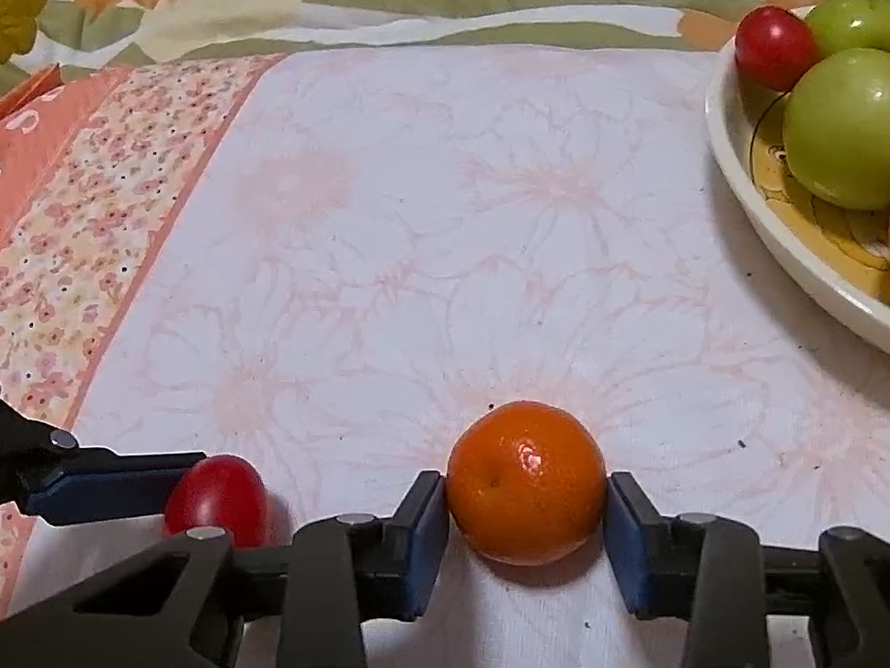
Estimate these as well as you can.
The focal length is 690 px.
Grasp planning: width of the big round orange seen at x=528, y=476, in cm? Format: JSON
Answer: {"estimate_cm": 3.3}
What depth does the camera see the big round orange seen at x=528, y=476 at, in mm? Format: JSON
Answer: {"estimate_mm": 133}
